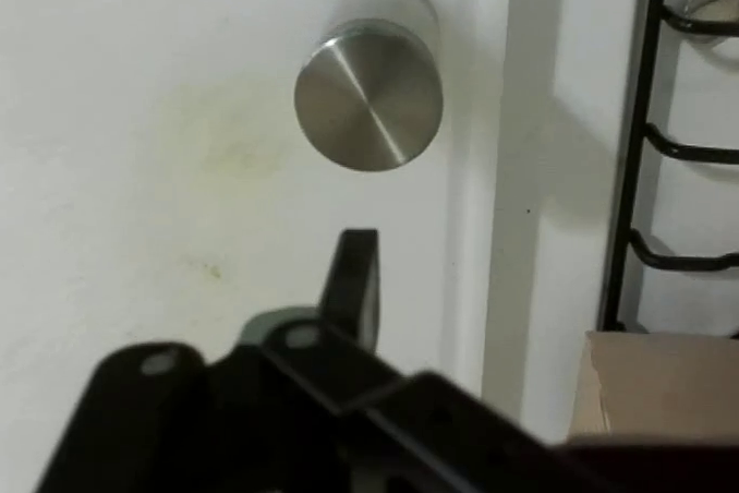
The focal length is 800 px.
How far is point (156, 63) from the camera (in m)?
0.329
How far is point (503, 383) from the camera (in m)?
0.449
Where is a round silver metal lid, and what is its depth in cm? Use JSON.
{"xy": [368, 91], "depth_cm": 23.5}
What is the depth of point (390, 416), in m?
0.090
